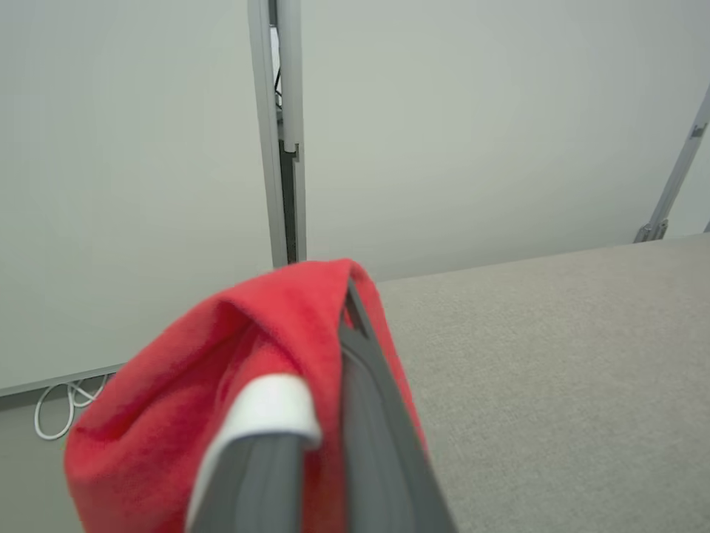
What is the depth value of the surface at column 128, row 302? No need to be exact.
0.66 meters
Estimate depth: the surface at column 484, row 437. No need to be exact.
0.31 meters
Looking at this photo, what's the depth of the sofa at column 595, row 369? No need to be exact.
0.38 meters
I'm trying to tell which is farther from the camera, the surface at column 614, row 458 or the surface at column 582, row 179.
the surface at column 582, row 179
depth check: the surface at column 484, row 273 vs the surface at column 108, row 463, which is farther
the surface at column 484, row 273
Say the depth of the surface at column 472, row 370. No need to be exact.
0.37 meters
